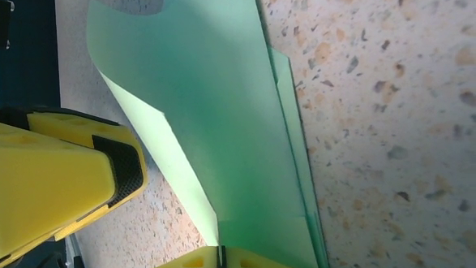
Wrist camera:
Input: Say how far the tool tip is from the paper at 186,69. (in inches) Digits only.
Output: 3.0
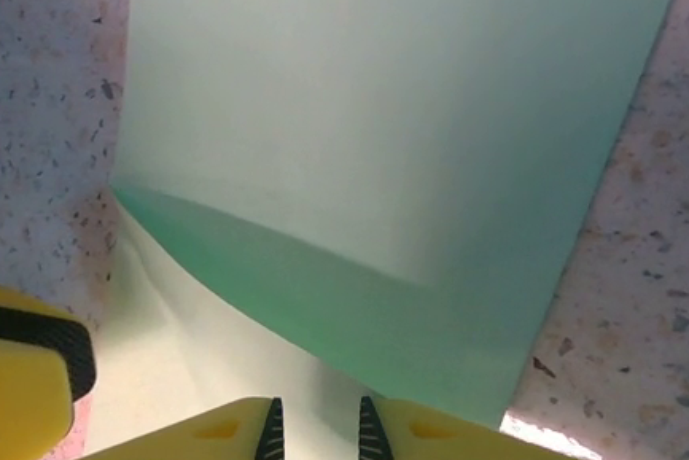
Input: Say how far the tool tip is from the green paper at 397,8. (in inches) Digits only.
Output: 2.7
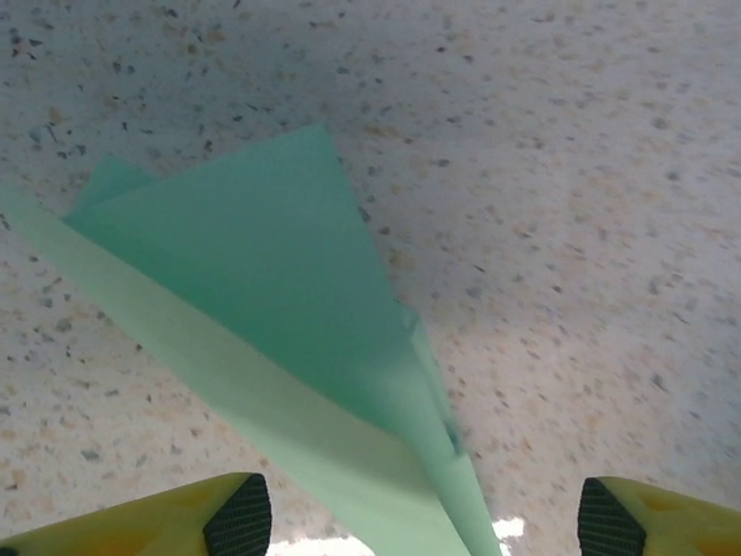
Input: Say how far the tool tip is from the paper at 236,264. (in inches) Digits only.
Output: 3.2
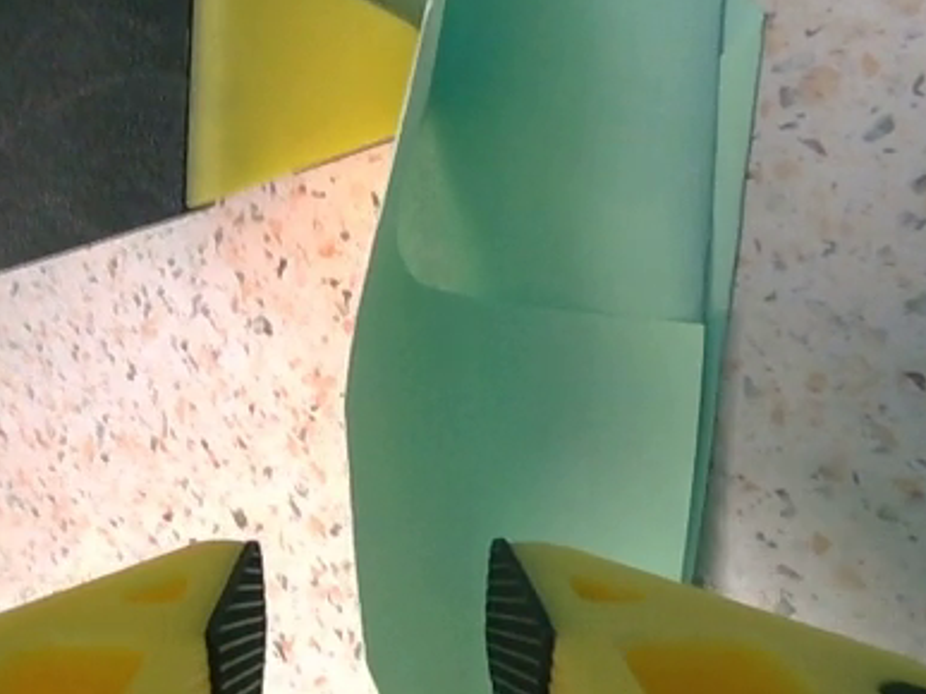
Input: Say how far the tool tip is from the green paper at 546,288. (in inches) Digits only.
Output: 2.2
